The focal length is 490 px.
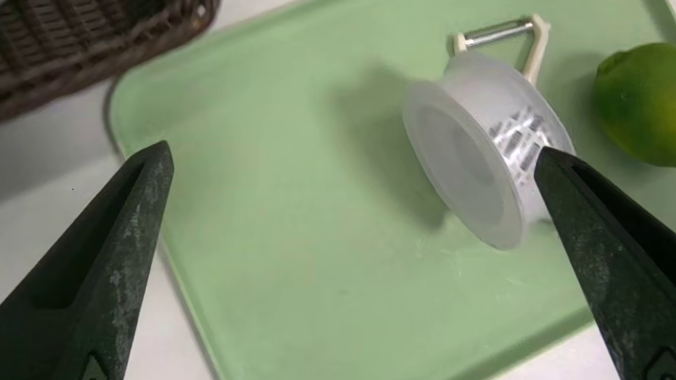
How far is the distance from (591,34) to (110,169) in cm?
34.1

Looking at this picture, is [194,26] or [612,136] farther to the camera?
[612,136]

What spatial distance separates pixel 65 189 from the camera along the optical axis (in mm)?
293

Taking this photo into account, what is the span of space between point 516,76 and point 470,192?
72 millimetres

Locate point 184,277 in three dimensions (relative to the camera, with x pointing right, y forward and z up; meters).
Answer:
(-0.095, 0.299, -0.054)

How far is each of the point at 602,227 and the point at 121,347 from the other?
9.3 cm

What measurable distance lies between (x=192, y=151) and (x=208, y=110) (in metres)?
0.03

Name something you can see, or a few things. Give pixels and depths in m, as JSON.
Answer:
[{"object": "white spool", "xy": [463, 156], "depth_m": 0.272}]

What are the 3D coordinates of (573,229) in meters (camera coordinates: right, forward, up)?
(0.052, 0.110, -0.009)

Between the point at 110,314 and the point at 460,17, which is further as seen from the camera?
the point at 460,17

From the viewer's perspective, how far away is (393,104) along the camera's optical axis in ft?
1.07

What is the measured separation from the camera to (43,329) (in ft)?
0.22

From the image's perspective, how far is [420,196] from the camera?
32.4 centimetres

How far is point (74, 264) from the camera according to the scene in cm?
8.0

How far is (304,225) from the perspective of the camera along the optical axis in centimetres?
31.2

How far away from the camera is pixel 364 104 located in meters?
0.32

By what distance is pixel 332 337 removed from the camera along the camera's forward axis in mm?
310

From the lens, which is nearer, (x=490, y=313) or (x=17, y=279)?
(x=17, y=279)
